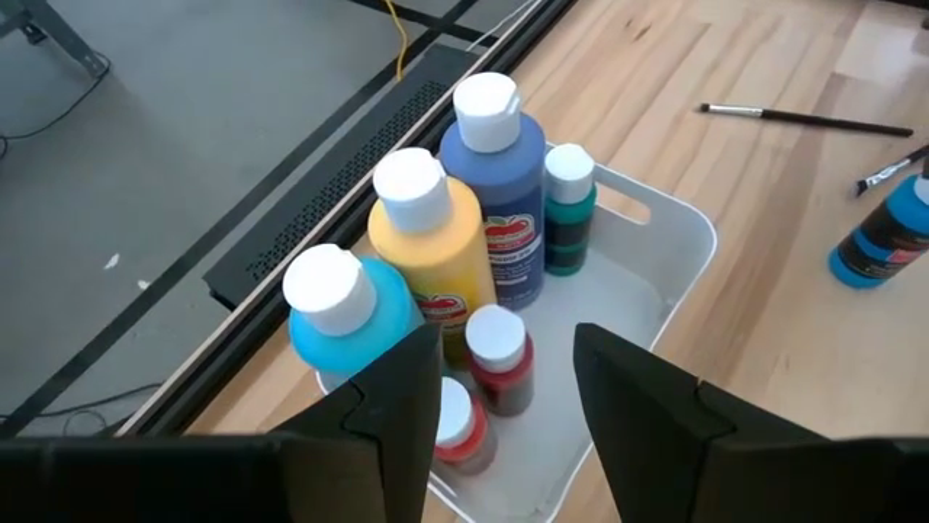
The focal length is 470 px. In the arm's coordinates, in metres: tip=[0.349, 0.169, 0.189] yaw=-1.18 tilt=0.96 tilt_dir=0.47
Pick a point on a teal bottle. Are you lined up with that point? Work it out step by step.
Teal bottle: pixel (569, 161)
Spot straight below the gripper: (529, 492)
Gap right in the image ≈ 0.035 m
Gap up in the image ≈ 0.146 m
Image right, in the arm's axes = (cos(yaw), sin(yaw)) = (cos(-1.18), sin(-1.18)) = (0.381, -0.925)
Image up, in the arm's axes = (-sin(yaw), cos(yaw)) = (0.925, 0.381)
Move = gap right × image right + gap up × image up = 0.035 × (0.381, -0.925) + 0.146 × (0.925, 0.381) = (0.148, 0.023) m
Goal = tip + move = (0.349, 0.169) + (0.148, 0.023) = (0.497, 0.192) m
Distance to move = √(0.148² + 0.023²) = 0.150 m
Lined up (within 0.02 m)? 0.150 ≥ 0.02, so no
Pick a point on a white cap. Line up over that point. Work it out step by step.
White cap: pixel (330, 291)
Spot straight below the gripper: (529, 492)
Gap right in the image ≈ -0.060 m
Gap up in the image ≈ 0.036 m
Image right, in the arm's axes = (cos(yaw), sin(yaw)) = (cos(-1.18), sin(-1.18)) = (0.381, -0.925)
Image up, in the arm's axes = (-sin(yaw), cos(yaw)) = (0.925, 0.381)
Move = gap right × image right + gap up × image up = -0.060 × (0.381, -0.925) + 0.036 × (0.925, 0.381) = (0.010, 0.069) m
Goal = tip + move = (0.349, 0.169) + (0.010, 0.069) = (0.359, 0.238) m
Distance to move = √(0.010² + 0.069²) = 0.070 m
Lined up before moving (within 0.02 m)? 0.070 ≥ 0.02, so no
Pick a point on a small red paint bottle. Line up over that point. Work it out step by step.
Small red paint bottle: pixel (498, 339)
Spot straight below the gripper: (529, 492)
Gap right in the image ≈ -0.008 m
Gap up in the image ≈ 0.047 m
Image right, in the arm's axes = (cos(yaw), sin(yaw)) = (cos(-1.18), sin(-1.18)) = (0.381, -0.925)
Image up, in the arm's axes = (-sin(yaw), cos(yaw)) = (0.925, 0.381)
Move = gap right × image right + gap up × image up = -0.008 × (0.381, -0.925) + 0.047 × (0.925, 0.381) = (0.040, 0.025) m
Goal = tip + move = (0.349, 0.169) + (0.040, 0.025) = (0.389, 0.194) m
Distance to move = √(0.040² + 0.025²) = 0.047 m
Lined up before moving (within 0.02 m)? 0.047 ≥ 0.02, so no
